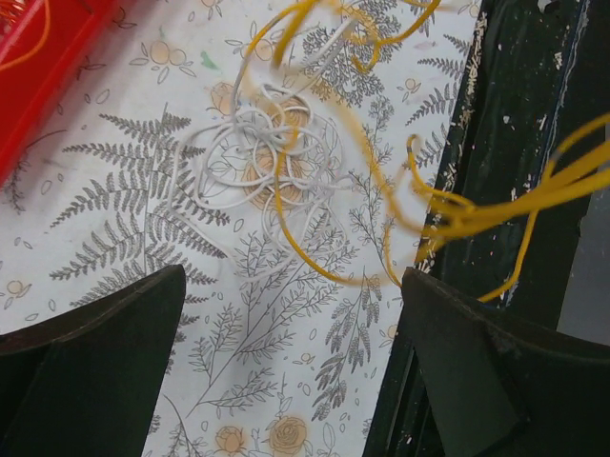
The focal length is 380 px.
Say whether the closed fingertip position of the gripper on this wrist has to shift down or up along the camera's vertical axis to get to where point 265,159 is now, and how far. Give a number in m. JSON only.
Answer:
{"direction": "up", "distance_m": 0.063}

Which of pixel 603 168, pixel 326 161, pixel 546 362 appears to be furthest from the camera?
pixel 603 168

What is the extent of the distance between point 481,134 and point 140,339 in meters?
0.272

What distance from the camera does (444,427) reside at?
0.359 ft

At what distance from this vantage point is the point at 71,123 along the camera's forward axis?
206 mm

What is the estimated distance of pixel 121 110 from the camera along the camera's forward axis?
0.212 meters

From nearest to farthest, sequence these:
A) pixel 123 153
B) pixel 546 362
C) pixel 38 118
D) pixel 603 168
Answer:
1. pixel 546 362
2. pixel 38 118
3. pixel 123 153
4. pixel 603 168

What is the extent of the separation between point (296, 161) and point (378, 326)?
129 millimetres

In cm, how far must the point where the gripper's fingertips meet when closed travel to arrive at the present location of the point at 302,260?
9.8

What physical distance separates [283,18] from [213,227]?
13.6 centimetres

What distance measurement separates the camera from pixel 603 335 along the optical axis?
0.322 m

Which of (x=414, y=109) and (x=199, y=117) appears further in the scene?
(x=414, y=109)

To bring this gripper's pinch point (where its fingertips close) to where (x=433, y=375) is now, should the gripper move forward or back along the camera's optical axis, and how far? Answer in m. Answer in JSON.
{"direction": "back", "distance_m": 0.031}

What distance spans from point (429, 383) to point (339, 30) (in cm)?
21.5

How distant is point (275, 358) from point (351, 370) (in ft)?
0.184

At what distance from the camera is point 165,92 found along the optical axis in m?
0.217

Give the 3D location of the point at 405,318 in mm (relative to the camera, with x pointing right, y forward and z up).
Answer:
(79, 273, -63)

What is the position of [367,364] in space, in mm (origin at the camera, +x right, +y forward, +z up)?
(50, 267, -95)

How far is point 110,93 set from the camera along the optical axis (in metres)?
0.210

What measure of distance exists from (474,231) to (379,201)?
0.086m

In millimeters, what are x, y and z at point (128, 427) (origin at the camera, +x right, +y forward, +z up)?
(-47, 102, -54)

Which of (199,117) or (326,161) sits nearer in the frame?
(199,117)

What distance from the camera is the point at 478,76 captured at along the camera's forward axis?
0.274 meters

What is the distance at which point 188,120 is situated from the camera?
0.221 meters

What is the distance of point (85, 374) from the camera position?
8.1 centimetres

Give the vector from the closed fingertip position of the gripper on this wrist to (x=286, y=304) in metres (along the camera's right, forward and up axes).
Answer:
(-0.006, 0.098, -0.030)

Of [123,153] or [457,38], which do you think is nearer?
[123,153]
